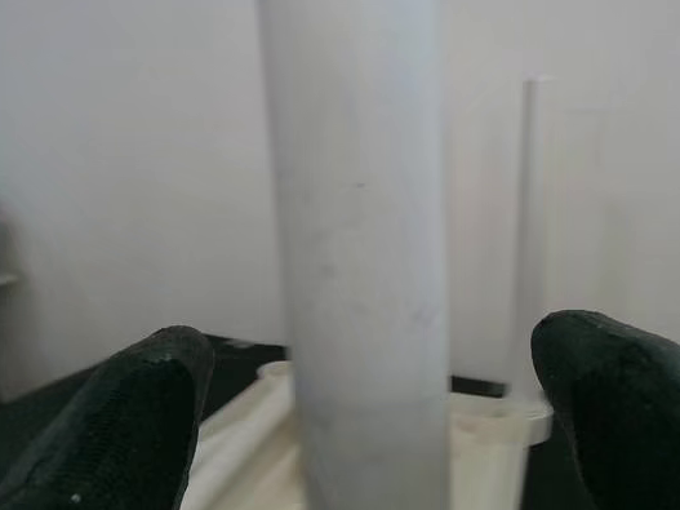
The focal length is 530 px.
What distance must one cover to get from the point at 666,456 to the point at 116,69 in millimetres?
926

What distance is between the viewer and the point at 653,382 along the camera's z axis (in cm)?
6.8

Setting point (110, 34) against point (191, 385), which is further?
point (110, 34)

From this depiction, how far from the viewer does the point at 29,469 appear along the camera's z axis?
0.06m

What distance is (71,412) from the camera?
0.221ft

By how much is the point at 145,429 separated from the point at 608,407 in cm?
6.5

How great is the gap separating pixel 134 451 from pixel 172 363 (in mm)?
16

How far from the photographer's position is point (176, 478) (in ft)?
0.25

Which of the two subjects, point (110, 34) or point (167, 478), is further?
point (110, 34)

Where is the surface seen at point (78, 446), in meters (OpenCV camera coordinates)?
(-0.031, 0.023, 0.062)

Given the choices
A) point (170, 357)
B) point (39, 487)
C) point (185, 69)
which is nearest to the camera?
point (39, 487)

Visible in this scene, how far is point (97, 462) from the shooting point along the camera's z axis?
0.06 metres

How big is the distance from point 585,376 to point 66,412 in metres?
0.07

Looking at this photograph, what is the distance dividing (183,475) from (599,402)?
63 millimetres

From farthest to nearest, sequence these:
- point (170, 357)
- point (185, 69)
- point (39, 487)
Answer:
point (185, 69)
point (170, 357)
point (39, 487)

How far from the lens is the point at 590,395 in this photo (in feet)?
0.26

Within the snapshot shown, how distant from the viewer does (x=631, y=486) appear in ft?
0.22

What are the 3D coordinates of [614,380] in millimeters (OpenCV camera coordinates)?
(39, 18, 74)

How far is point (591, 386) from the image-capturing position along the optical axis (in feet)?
0.26

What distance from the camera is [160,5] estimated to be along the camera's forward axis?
800 mm

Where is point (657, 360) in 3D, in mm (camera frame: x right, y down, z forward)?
(42, 14, 69)

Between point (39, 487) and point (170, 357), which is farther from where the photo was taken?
point (170, 357)
